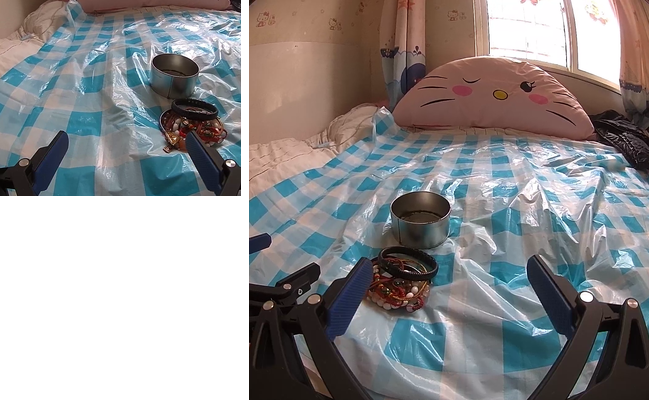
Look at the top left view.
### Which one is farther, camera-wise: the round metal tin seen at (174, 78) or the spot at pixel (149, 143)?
round metal tin seen at (174, 78)

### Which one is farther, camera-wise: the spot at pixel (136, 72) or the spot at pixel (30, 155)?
spot at pixel (136, 72)

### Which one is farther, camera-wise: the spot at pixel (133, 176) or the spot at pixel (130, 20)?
spot at pixel (130, 20)

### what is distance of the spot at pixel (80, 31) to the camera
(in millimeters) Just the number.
617

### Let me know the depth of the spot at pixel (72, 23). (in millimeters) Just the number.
599

